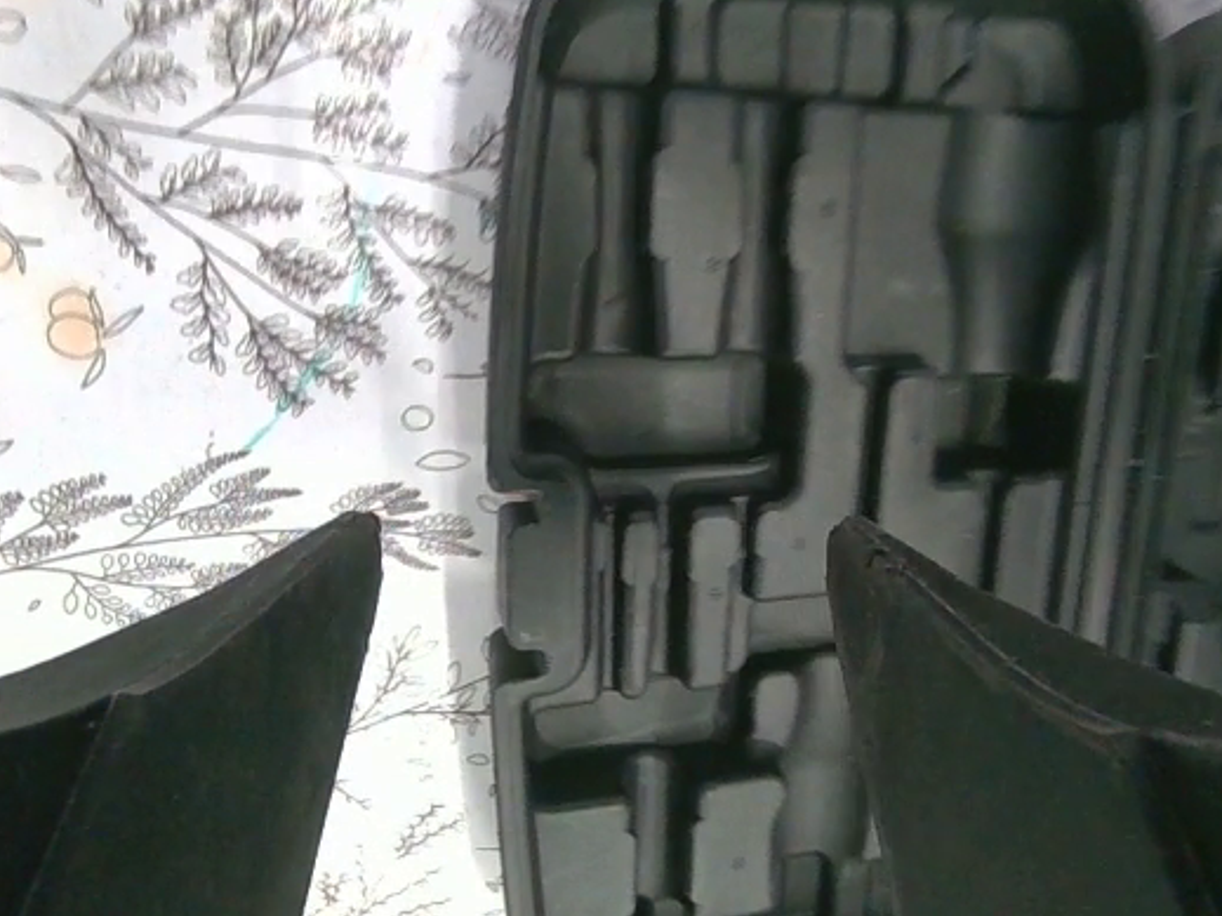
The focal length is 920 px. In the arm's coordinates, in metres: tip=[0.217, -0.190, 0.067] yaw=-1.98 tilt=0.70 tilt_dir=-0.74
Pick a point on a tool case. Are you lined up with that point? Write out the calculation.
Tool case: at (886, 231)
Where the gripper would land, going straight down: (561, 482)
Offset right in the picture ≈ 0.076 m
Offset up in the picture ≈ 0.047 m
Picture right, in the arm's axes = (cos(yaw), sin(yaw)) = (cos(-1.98), sin(-1.98)) = (-0.398, -0.917)
Picture up, in the arm's axes = (-sin(yaw), cos(yaw)) = (0.917, -0.398)
Move = offset right × picture right + offset up × picture up = 0.076 × (-0.398, -0.917) + 0.047 × (0.917, -0.398) = (0.013, -0.088) m
New position = tip + move = (0.217, -0.190) + (0.013, -0.088) = (0.230, -0.278) m
Length of the move = √(0.013² + (-0.088)²) = 0.089 m
Lined up (within 0.02 m)? 0.089 ≥ 0.02, so no
